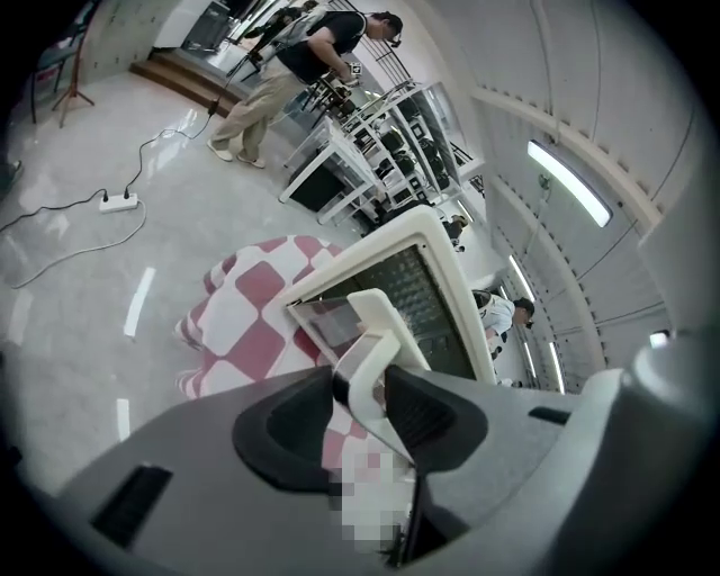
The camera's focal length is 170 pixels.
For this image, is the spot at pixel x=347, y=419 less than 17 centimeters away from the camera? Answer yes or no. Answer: No.
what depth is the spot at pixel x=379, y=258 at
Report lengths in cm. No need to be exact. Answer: 17 centimeters.
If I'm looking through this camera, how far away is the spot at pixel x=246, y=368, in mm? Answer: 193 millimeters.
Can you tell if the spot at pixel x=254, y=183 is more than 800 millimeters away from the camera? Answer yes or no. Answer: Yes.
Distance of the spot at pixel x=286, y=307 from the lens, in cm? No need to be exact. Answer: 29 centimeters.
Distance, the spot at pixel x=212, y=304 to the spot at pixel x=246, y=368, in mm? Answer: 100 millimeters.
